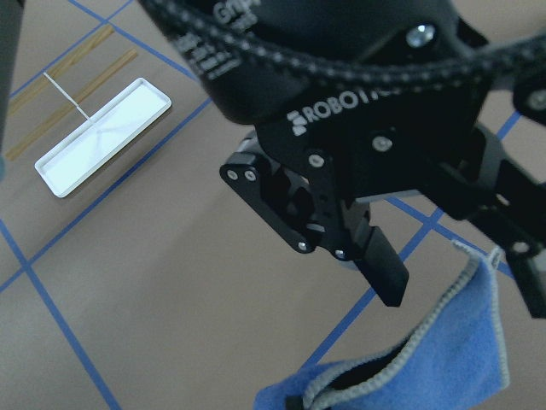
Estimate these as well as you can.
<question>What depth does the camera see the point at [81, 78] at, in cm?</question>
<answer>Seen from the camera, the point at [81, 78] lies at a depth of 77.8 centimeters.</answer>
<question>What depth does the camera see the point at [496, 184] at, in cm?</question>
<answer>Seen from the camera, the point at [496, 184] lies at a depth of 13.6 centimeters.</answer>
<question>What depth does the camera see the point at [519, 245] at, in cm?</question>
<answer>Seen from the camera, the point at [519, 245] lies at a depth of 13.9 centimeters.</answer>
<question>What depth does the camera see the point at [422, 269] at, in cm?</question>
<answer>Seen from the camera, the point at [422, 269] lies at a depth of 43.8 centimeters.</answer>
